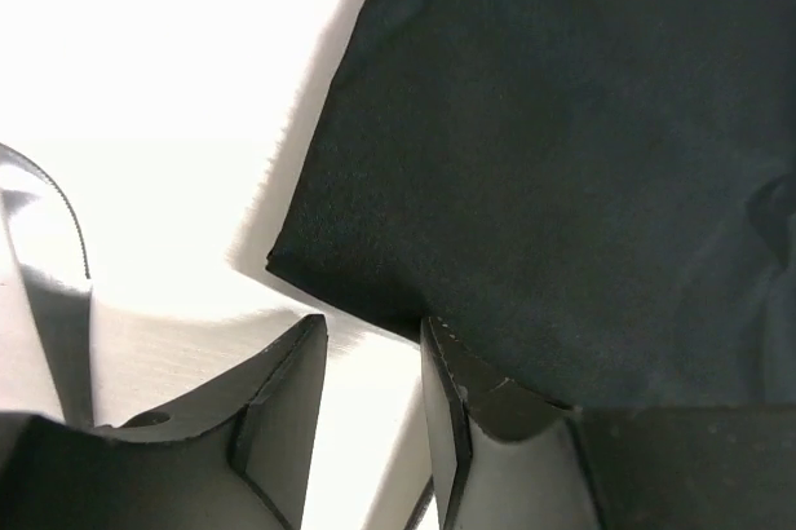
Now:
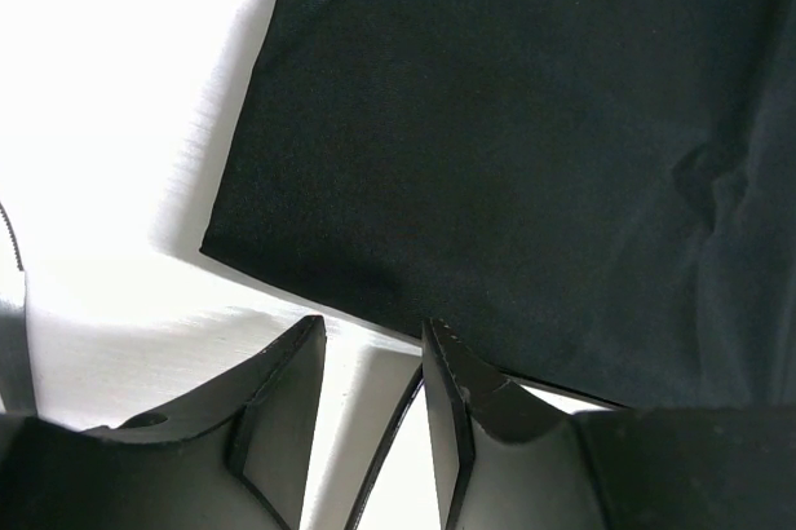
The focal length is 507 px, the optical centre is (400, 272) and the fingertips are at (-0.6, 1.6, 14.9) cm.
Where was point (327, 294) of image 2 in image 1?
[389, 318]
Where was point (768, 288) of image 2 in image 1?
out of view
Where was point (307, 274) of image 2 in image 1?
[372, 298]
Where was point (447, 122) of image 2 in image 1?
[521, 145]
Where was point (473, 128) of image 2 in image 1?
[546, 152]
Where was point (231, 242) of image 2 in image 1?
[299, 262]
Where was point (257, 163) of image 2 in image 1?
[330, 181]
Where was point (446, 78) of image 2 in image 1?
[522, 99]
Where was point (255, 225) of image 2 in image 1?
[323, 246]
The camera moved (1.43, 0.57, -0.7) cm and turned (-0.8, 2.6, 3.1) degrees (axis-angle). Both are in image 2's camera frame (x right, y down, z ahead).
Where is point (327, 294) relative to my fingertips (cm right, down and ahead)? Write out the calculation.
Match in image 1: (389, 318)
Lens distortion: small
Corrected for the turn = (389, 318) rotated by (0.8, -2.6, -3.1) degrees = (368, 312)
Disparity in x = 368 - 327 = 41 px
Pixels from centre = 368 - 400 = -32 px
Depth = (focal length × move right - pixels from centre × move ahead) / disparity = (507 × 1.43 - (-32) × (-0.7)) / 41 = (725.01 - 22.4) / 41 = 702.61 / 41 = 17.1 cm
Right of the camera = (x - centre x) × depth / focal length = (327 - 400) × 17.1 / 507 = -2.5 cm
Down from the camera = (y - centre y) × depth / focal length = (294 - 272) × 17.1 / 507 = 0.7 cm
Offset = (right, down, depth) - fingertips = (-2.5, 0.7, 17.1) - (-0.6, 1.6, 14.9) = (-1.9, -0.9, 2.2) cm
Is that point where the fingertips would close? no
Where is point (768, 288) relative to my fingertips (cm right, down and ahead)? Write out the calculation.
Match in image 1: out of view, so can't triangulate
Depth by eye ≈ 27.8 cm
Right of the camera ≈ 20.5 cm
Down from the camera ≈ 0.9 cm
Offset = (right, down, depth) - fingertips = (20.5, 0.9, 27.8) - (-0.6, 1.6, 14.9) = (21.1, -0.7, 12.9) cm
Is that point where the fingertips would close? no
